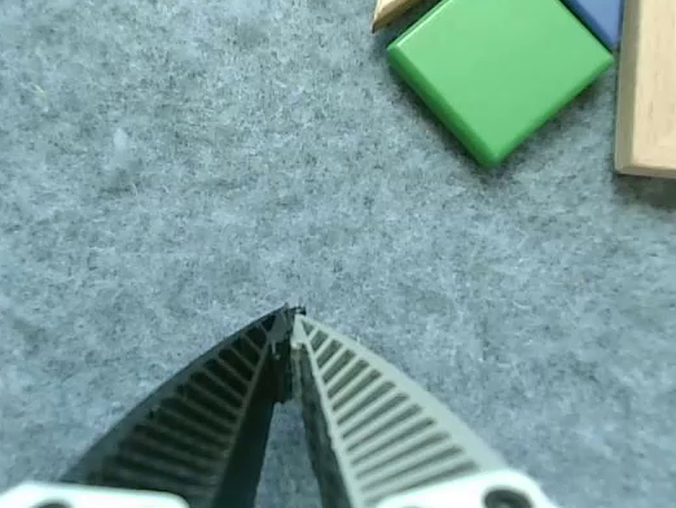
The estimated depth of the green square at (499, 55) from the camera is 12.7 cm.
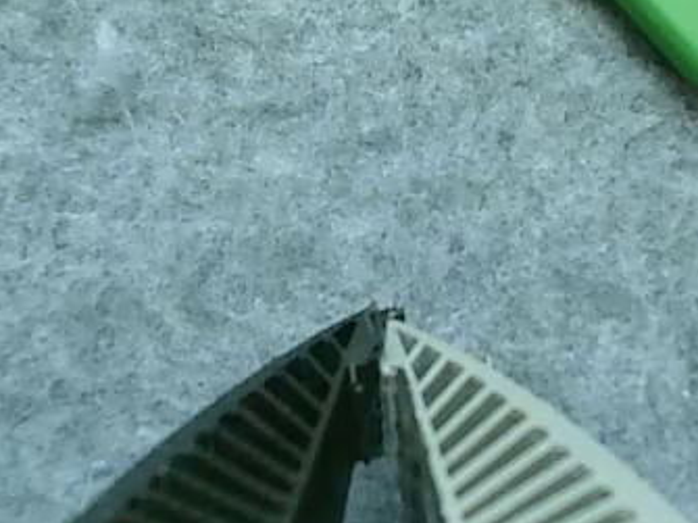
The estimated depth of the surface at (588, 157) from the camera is 13.1 cm.
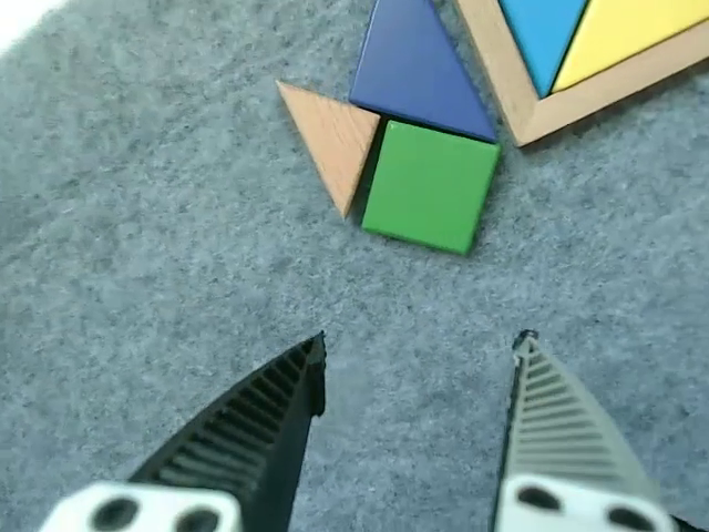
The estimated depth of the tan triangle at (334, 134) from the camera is 15.6 cm.
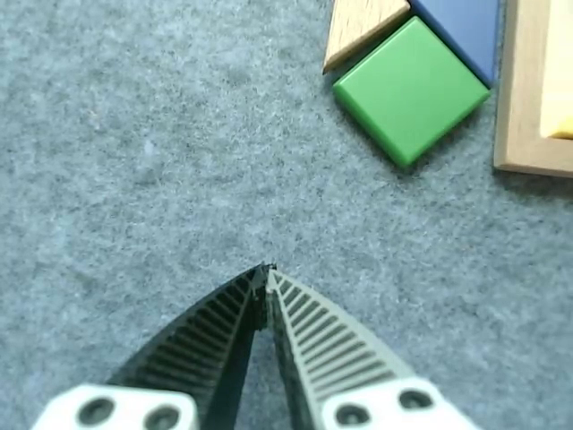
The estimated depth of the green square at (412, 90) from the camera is 12.7 cm.
